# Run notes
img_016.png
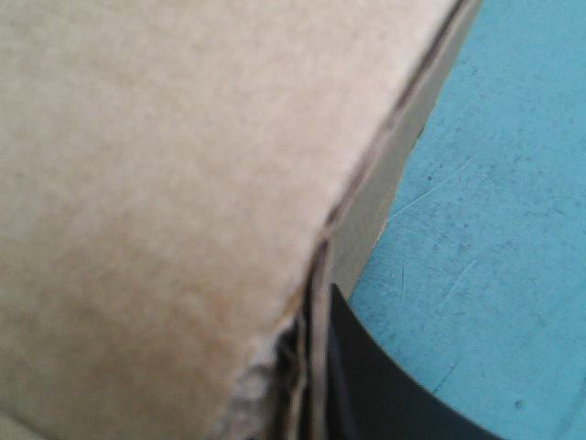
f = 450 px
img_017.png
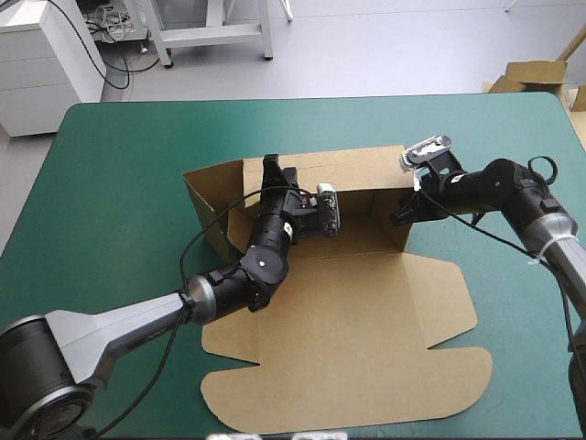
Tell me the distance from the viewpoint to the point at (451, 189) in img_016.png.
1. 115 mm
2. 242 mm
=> 2
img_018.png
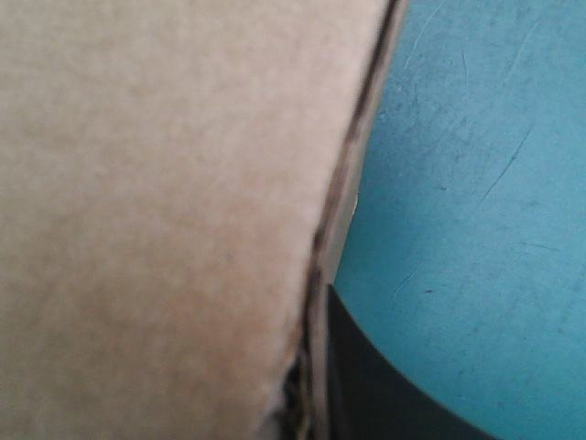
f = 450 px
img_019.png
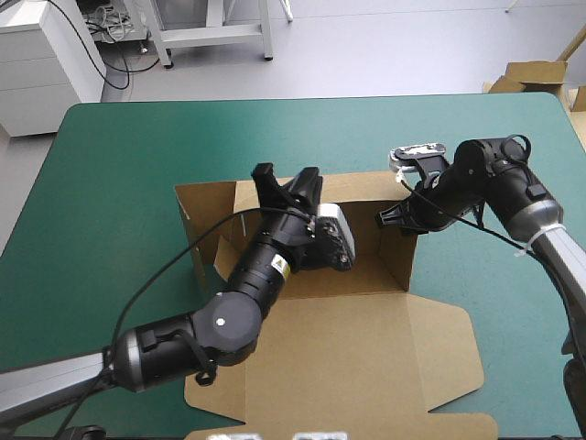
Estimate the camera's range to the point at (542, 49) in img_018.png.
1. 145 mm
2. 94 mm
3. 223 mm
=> 3
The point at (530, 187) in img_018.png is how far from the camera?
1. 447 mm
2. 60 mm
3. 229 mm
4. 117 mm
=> 3
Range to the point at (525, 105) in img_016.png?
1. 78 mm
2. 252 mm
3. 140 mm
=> 2
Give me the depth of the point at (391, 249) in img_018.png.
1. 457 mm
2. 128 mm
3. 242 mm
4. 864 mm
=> 3
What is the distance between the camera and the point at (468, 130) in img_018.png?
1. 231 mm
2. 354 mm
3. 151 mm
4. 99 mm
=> 1
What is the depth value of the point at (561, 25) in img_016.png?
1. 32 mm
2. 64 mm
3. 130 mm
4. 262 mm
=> 4
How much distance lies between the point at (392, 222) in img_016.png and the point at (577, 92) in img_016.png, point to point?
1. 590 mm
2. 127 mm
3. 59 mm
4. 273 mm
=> 2
